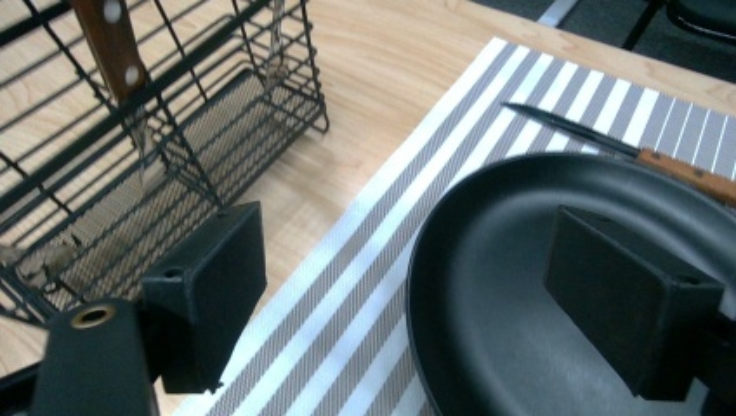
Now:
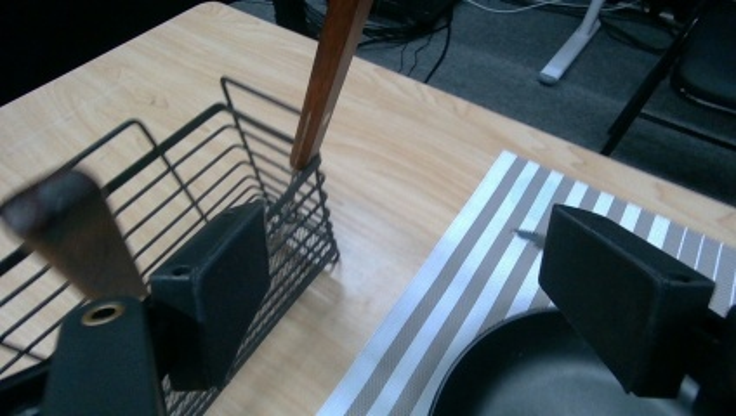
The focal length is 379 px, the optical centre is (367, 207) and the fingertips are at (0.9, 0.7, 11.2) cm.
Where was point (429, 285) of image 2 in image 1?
[419, 149]
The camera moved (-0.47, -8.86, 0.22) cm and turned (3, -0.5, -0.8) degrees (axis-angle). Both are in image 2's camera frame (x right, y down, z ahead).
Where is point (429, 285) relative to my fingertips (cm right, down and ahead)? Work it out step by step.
Match in image 1: (419, 149)
Lens distortion: small
With the camera's turn undone = (419, 149) rotated by (-3, 0.5, 0.8) degrees = (423, 170)
Disparity in y = 170 - 285 = -115 px
Pixels from centre = 170 - 207 = -37 px
Depth = (focal length * move down - pixels from centre * move ahead) / disparity = (379 * (-8.86) - (-37) * 0.22) / (-115) = (-3357.94 - (-8.14)) / (-115) = -3349.8 / (-115) = 29.1 cm
Right of the camera = (x - centre x) * depth / focal length = (429 - 367) * 29.1 / 379 = 4.8 cm
Down from the camera = (y - centre y) * depth / focal length = (285 - 207) * 29.1 / 379 = 6.0 cm
From the fingertips = (right, down, depth) - fingertips = (4.8, 6.0, 29.1) - (0.9, 0.7, 11.2) = (3.9, 5.3, 17.9) cm
Between the fingers? no
